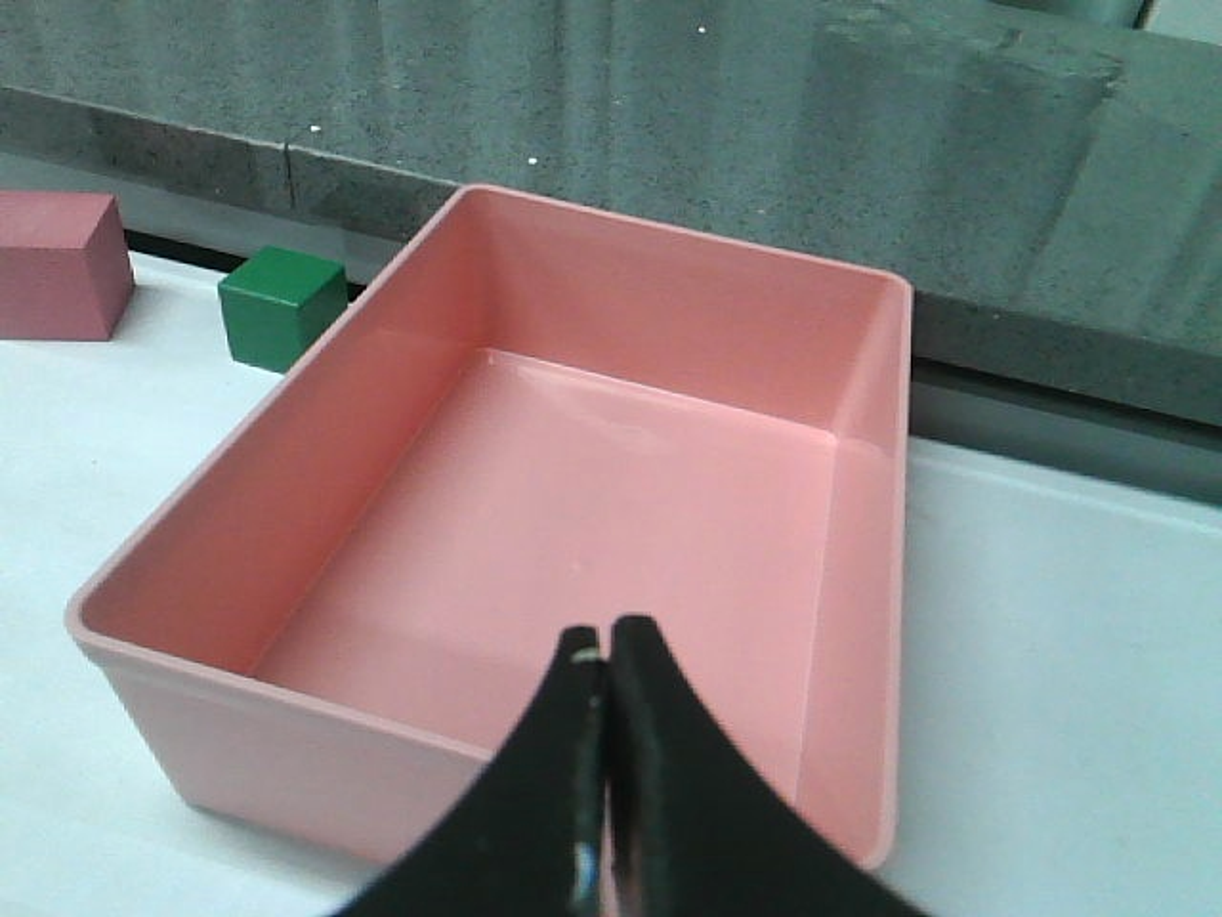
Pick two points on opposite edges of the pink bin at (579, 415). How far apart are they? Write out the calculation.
True size ≈ 25.6 cm
Edge pixels: (154, 515), (901, 538)
Size in pixels = √((901 - 154)² + (538 - 515)²) = 747 px
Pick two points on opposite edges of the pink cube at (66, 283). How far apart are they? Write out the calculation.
True size ≈ 7.9 cm
Edge pixels: (66, 193), (66, 339)
Size in pixels = 339 - 193 = 146 px
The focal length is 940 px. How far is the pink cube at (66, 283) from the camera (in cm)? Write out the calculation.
Distance = focal length × true size / size in pixels = 940 × 7.9 / 146 = 50.9 cm
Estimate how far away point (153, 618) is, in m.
0.309
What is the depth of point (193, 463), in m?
0.465
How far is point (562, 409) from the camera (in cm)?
52.4
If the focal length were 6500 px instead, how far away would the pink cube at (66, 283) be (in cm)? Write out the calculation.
Distance = focal length × true size / size in pixels = 6500 × 7.9 / 146 = 351.7 cm
